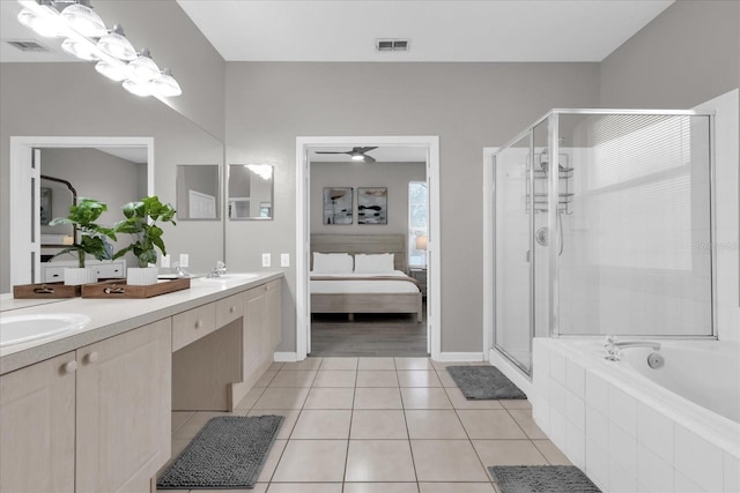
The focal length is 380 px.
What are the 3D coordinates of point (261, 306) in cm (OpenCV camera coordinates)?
(-81, 45, 288)

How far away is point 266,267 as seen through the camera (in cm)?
347

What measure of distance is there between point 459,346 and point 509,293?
0.71 m

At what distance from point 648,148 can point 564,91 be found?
146 cm

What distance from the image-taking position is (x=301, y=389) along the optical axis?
110 inches

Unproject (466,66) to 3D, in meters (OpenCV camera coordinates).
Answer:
(0.87, -1.63, 3.46)

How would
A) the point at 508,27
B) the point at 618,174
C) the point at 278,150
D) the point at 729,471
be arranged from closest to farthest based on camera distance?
the point at 729,471
the point at 618,174
the point at 508,27
the point at 278,150

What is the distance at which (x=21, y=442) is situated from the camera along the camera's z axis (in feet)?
2.81

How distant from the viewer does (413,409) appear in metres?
2.46

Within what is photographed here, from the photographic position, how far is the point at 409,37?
10.1 feet

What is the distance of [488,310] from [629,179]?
62.6 inches

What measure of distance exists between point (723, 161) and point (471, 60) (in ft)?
6.69

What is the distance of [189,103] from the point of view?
2.85m

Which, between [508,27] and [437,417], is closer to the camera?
[437,417]

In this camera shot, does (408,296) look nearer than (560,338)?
No

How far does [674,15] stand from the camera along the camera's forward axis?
8.64 feet

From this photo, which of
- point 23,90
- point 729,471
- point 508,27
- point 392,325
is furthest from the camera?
point 392,325

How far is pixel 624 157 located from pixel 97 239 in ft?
9.32

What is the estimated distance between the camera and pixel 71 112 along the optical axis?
156cm

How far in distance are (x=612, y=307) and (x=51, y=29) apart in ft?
10.2

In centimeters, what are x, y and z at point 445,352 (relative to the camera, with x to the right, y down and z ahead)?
(68, 96, 346)

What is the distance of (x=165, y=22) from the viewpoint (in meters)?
2.56

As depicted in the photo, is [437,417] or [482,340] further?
[482,340]
